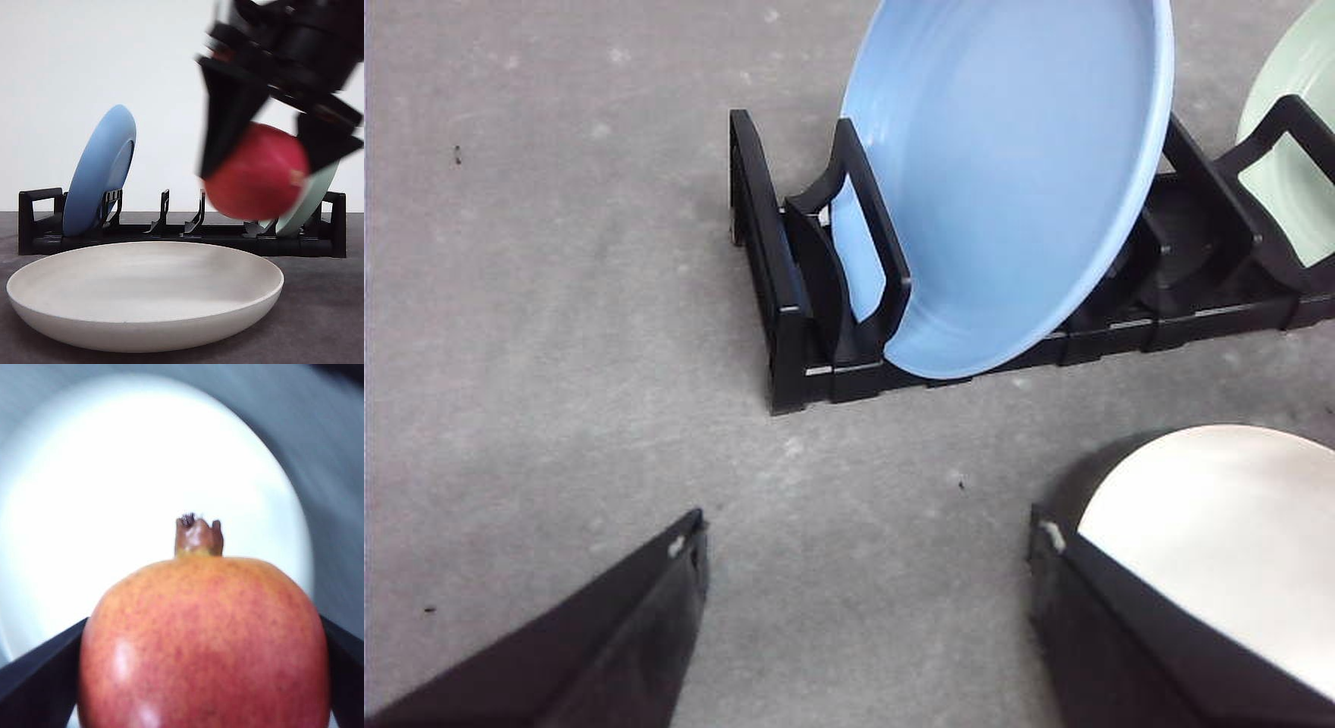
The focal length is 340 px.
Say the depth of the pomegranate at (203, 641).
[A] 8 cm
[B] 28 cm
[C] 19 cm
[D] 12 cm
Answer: [A] 8 cm
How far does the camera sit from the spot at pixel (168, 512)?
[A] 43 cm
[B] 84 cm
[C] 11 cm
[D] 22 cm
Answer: [D] 22 cm
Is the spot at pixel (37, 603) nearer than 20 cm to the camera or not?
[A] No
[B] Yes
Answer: [A] No
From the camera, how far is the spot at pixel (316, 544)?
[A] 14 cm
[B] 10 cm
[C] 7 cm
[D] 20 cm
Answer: [D] 20 cm
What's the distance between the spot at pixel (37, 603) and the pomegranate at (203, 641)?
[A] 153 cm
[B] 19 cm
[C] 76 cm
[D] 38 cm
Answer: [B] 19 cm
